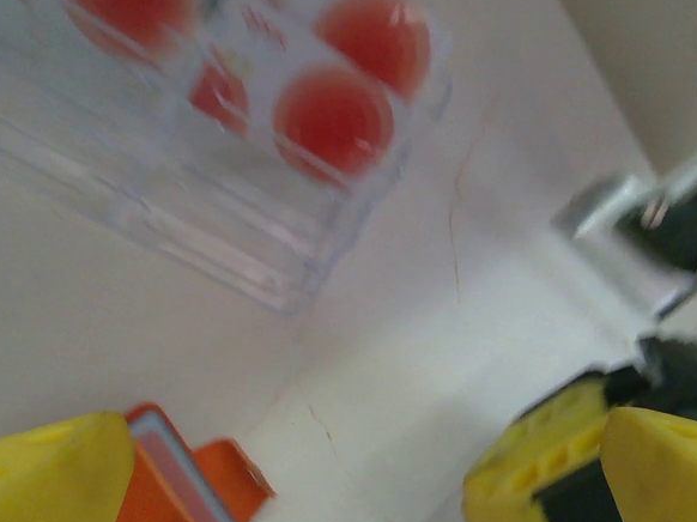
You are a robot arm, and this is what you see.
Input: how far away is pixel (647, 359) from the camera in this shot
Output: Roughly 16.6 cm.
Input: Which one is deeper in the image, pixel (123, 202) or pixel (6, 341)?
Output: Pixel (123, 202).
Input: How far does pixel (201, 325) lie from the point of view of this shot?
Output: Roughly 22.8 cm.
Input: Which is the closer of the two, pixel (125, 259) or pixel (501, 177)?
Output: Pixel (125, 259).
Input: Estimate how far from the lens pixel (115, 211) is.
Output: Roughly 22.5 cm.
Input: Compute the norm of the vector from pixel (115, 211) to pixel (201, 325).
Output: Roughly 6.8 cm.
